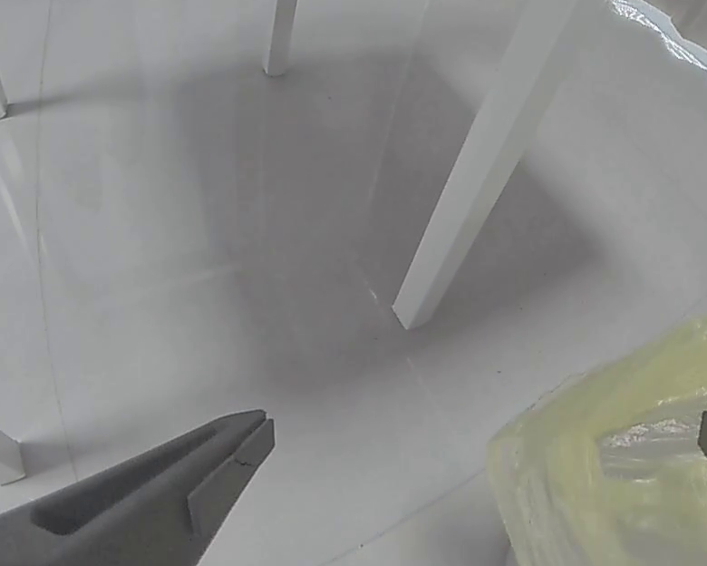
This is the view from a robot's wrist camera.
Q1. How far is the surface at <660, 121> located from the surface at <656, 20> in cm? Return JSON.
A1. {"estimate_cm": 68}

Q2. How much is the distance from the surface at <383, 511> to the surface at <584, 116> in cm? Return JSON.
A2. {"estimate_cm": 65}

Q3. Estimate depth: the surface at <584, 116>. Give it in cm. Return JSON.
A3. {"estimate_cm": 67}

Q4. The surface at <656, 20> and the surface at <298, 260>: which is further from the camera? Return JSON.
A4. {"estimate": "surface at <656, 20>"}

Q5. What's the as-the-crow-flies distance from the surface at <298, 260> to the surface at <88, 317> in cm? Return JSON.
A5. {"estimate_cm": 18}

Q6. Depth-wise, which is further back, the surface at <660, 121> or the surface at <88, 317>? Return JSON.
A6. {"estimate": "surface at <660, 121>"}

